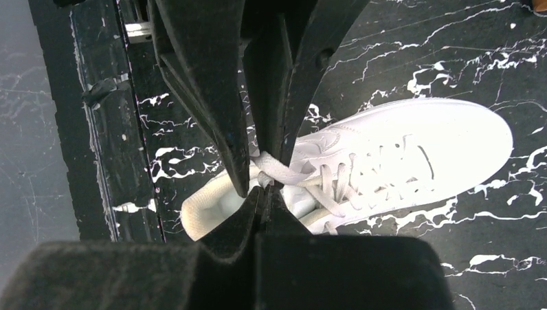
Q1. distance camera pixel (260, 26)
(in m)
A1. 0.123 m

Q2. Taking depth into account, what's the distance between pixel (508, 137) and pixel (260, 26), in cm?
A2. 23.3 cm

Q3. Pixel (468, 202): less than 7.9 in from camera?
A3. no

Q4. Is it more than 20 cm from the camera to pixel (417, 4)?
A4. yes

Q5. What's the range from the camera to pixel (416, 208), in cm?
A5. 29.7 cm

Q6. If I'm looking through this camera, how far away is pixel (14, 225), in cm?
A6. 42.0 cm

